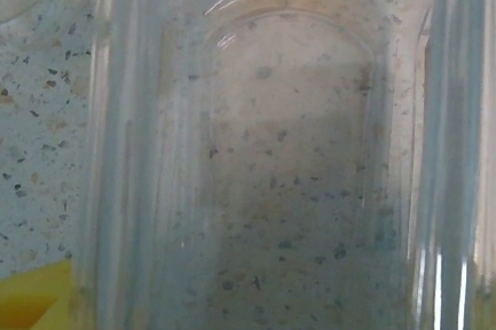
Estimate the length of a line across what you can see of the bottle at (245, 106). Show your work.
True span: about 9.7 cm
Edge pixels: (92, 106), (495, 106)
Apparent span = 495 - 92 = 403 px
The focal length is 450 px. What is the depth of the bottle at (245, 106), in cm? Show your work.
Depth = focal length * true span / apparent span = 450 * 9.7 / 403 = 10.8 cm
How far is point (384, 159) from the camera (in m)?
0.10
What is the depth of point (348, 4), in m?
0.11
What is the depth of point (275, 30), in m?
0.11
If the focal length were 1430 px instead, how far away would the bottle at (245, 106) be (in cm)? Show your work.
Depth = focal length * true span / apparent span = 1430 * 9.7 / 403 = 34.4 cm
